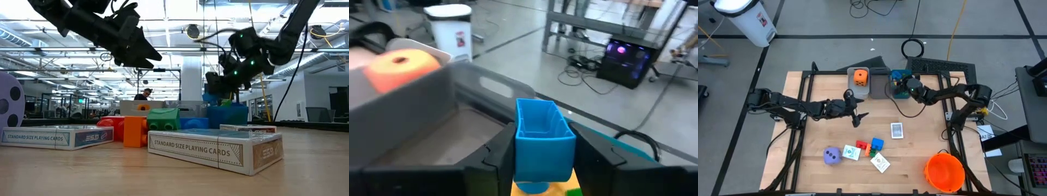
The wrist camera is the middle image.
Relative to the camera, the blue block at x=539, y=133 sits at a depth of 0.14 meters.
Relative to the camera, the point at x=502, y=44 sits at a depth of 2.69 meters.
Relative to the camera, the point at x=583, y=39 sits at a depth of 2.35 meters.
